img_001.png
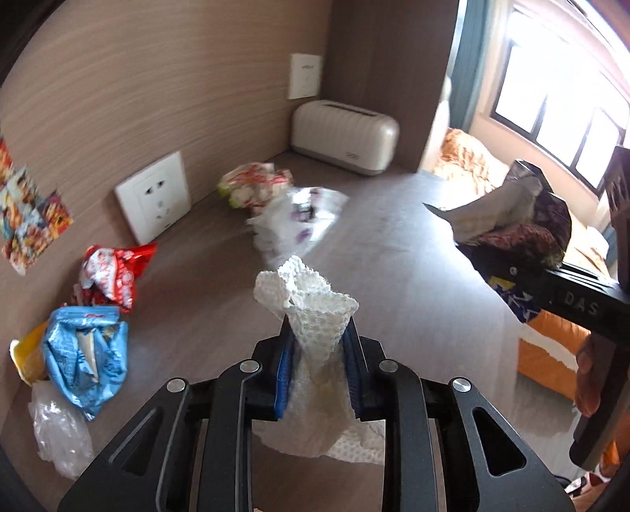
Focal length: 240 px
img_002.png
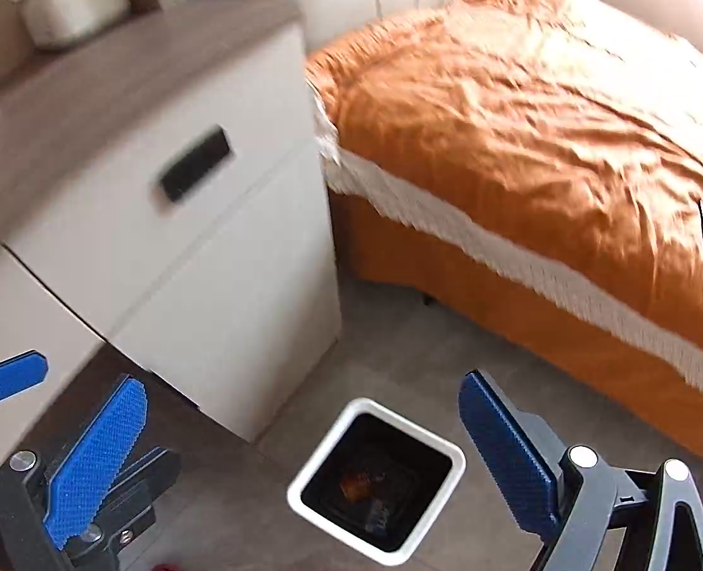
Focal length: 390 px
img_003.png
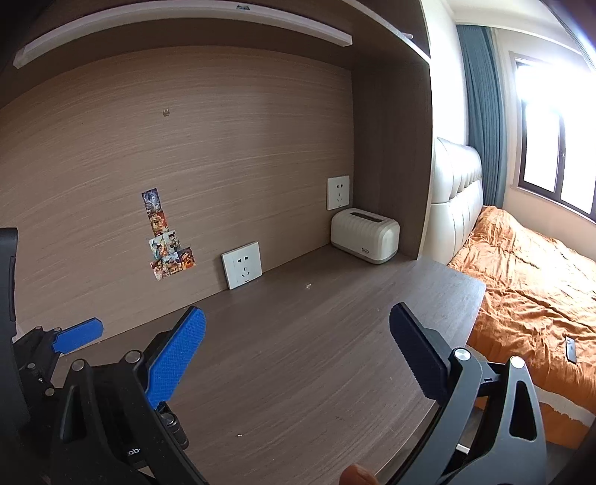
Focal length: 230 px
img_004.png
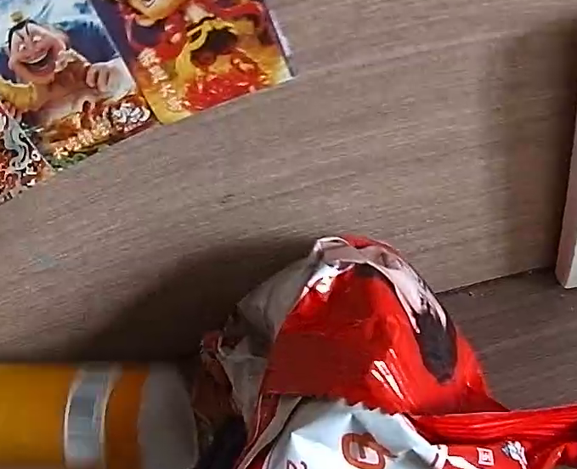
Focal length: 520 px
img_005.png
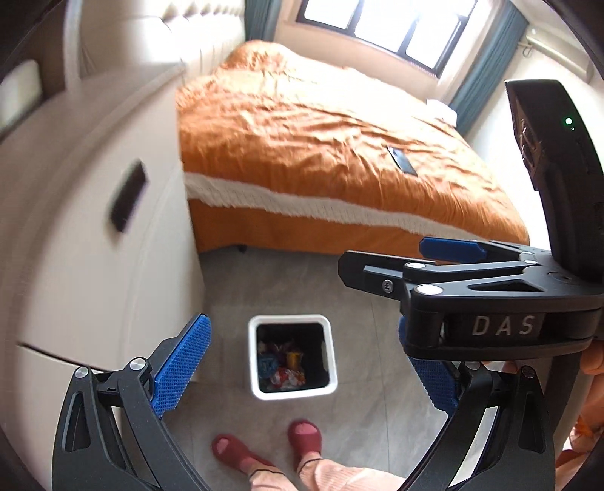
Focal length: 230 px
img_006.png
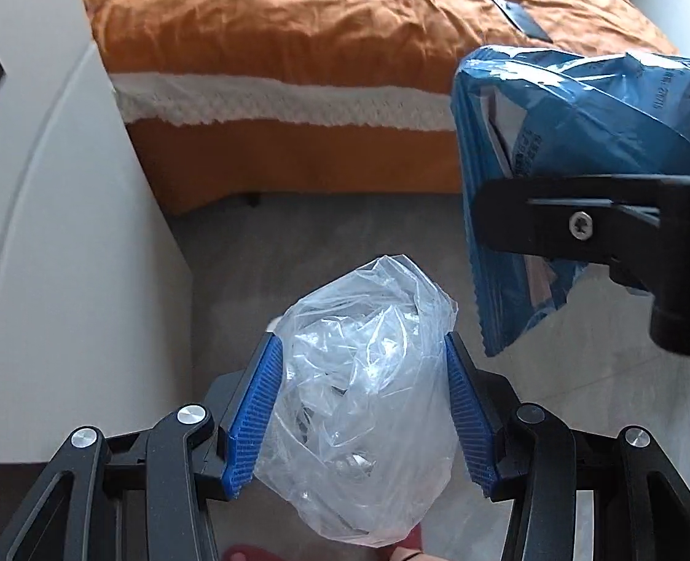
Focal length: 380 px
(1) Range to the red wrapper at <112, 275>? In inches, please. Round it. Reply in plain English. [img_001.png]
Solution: 6 inches or so.
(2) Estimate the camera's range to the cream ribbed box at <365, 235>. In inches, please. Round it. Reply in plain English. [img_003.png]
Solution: Approximately 21 inches.
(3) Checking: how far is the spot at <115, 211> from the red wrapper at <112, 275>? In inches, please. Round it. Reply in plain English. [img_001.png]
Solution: I get 3 inches.
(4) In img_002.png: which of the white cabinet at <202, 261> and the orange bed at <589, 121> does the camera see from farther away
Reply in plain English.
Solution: The orange bed is farther.
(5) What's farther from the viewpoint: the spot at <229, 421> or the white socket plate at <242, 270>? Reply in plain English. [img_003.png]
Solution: The white socket plate at <242, 270>, by depth.
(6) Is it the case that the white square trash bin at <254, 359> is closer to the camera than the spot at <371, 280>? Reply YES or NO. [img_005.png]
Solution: NO.
